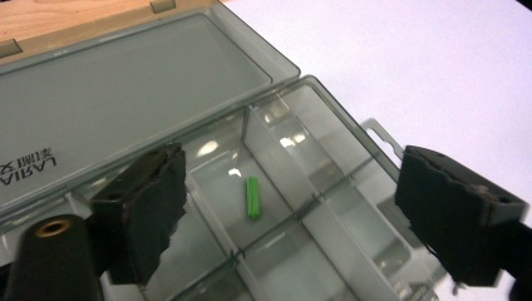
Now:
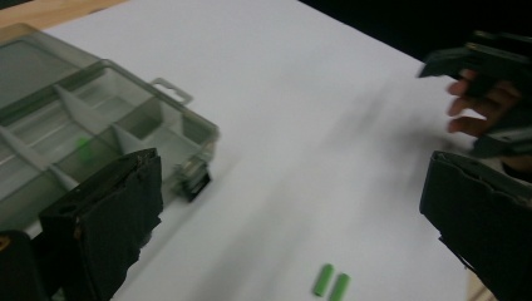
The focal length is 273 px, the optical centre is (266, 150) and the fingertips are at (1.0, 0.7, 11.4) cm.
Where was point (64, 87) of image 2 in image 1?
[256, 107]
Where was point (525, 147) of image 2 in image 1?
out of view
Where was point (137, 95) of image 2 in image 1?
[342, 142]
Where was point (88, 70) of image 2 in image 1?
[283, 84]
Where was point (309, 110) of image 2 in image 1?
out of view
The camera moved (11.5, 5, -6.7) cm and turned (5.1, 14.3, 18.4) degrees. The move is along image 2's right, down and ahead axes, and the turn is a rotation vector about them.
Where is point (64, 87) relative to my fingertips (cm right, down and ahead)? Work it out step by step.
Same point in image 1: (256, 107)
Lens distortion: small
Without the rotation = (256, 107) rotated by (-5.1, -14.3, -18.4) degrees = (177, 147)
Parallax in x = 177 - 64 = 113 px
Pixels from centre = 177 - 266 = -89 px
Depth = (focal length × move right - pixels from centre × move ahead) / parallax = (273 × 11.5 - (-89) × (-6.7)) / 113 = (3139.5 - 596.3) / 113 = 2543.2 / 113 = 22.5 cm
Right of the camera ≈ -16.8 cm
Down from the camera ≈ -5.3 cm
From the fingertips = (right, down, depth) - fingertips = (-16.8, -5.3, 22.5) - (1.0, 0.7, 11.4) = (-17.8, -6.0, 11.1) cm
Between the fingers? no
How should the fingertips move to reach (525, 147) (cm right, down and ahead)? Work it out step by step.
Same point in image 1: out of view, so can't triangulate
Depth by eye ≈ 18.8 cm
Right of the camera ≈ 18.0 cm
Down from the camera ≈ -0.2 cm
From the fingertips = (right, down, depth) - fingertips = (18.0, -0.2, 18.8) - (1.0, 0.7, 11.4) = (17.0, -0.9, 7.4) cm
Between the fingers? no
